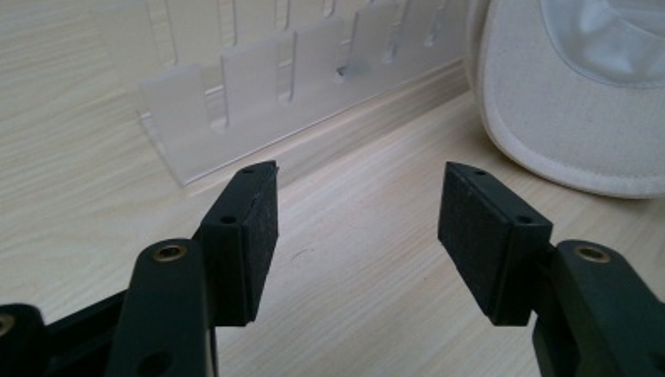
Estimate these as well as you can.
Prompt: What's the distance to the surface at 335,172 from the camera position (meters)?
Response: The z-distance from the camera to the surface at 335,172 is 0.214 meters.

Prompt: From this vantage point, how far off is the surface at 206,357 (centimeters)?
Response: Along the camera's viewing axis, the surface at 206,357 is 5.0 centimeters out.

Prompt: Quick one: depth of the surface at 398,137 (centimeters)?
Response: The surface at 398,137 has a depth from the camera of 23.5 centimeters.

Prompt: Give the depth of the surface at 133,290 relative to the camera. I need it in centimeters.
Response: From the viewpoint of this photo, the surface at 133,290 is 6.2 centimeters away.

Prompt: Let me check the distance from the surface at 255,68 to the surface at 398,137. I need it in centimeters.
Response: The vector from the surface at 255,68 to the surface at 398,137 has a length of 10.3 centimeters.

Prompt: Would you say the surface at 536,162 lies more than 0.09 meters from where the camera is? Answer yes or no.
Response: yes

